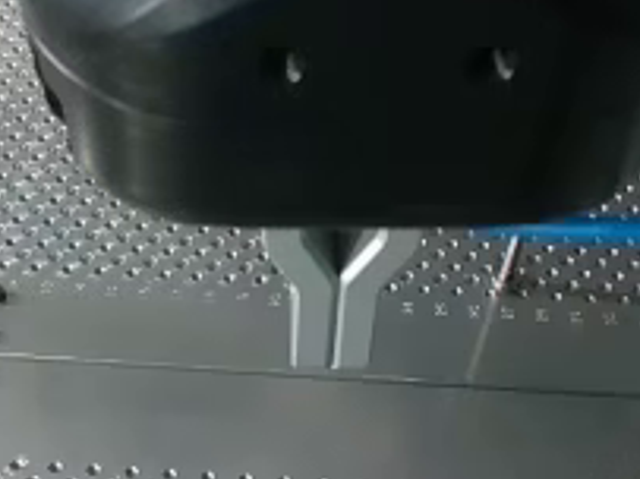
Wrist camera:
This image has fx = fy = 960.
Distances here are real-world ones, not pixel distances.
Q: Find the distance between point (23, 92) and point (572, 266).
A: 40.4 cm or so.
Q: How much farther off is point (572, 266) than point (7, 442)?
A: It's 11.6 cm deeper.
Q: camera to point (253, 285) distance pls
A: Its depth is about 58.4 cm.
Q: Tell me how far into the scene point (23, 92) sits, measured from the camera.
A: I'd say 70.0 cm.
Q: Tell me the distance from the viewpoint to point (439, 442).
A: About 51.4 cm from the camera.
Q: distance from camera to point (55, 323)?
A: Maybe 55.4 cm.
